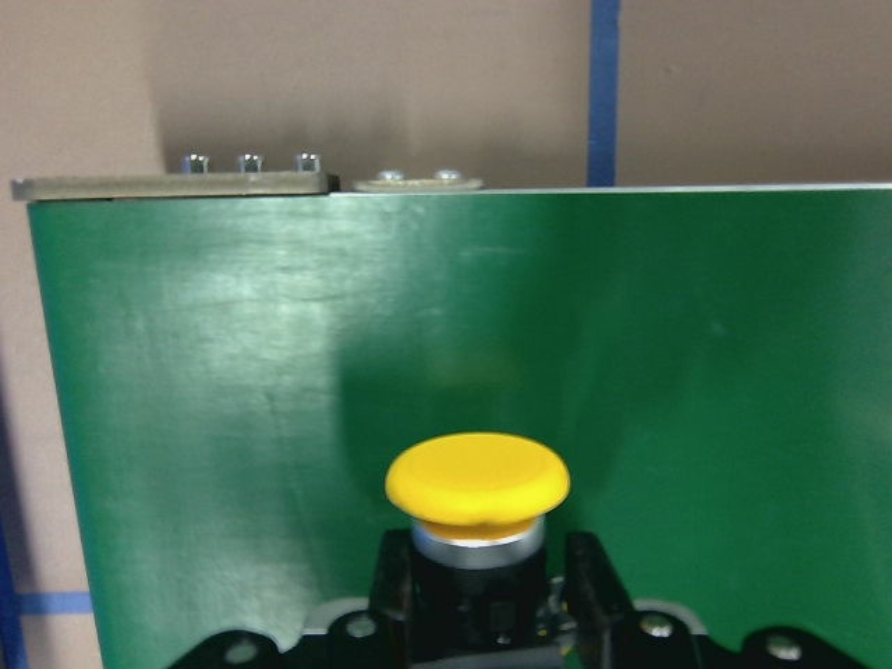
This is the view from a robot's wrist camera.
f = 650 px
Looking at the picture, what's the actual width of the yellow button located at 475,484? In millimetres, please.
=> About 41 mm.
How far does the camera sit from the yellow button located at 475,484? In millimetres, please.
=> About 138 mm.
